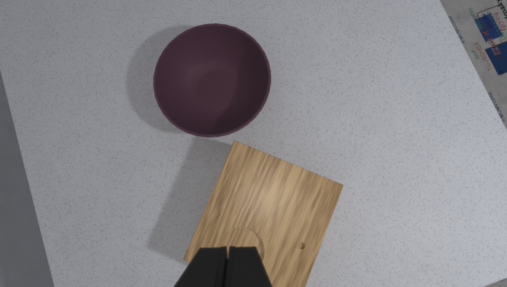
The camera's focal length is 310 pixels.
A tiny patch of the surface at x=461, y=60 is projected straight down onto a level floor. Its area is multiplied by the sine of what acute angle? about 90°
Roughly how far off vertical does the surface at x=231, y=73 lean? about 85°
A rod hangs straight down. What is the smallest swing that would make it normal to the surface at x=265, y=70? about 67°
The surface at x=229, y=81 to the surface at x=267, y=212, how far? about 180 mm
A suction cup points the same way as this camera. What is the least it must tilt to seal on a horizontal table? about 9°
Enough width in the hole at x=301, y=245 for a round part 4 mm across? yes
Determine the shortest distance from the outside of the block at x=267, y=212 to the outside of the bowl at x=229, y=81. about 10 mm
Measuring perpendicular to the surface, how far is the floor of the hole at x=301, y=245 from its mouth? about 3 mm
